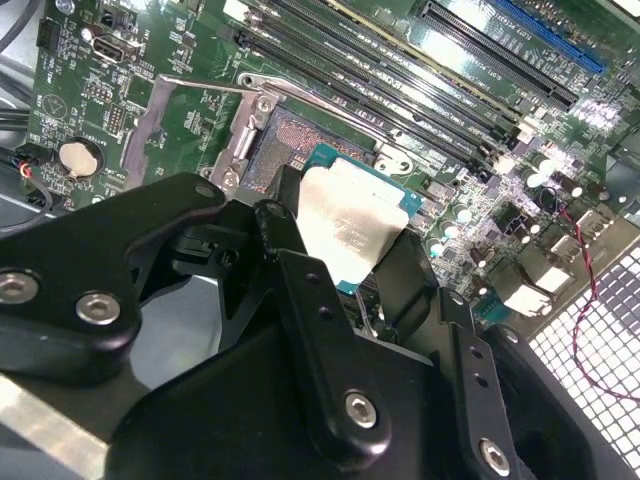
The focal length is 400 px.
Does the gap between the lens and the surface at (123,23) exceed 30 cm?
Nope.
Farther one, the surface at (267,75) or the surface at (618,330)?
surface at (618,330)
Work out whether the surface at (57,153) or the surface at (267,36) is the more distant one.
surface at (57,153)
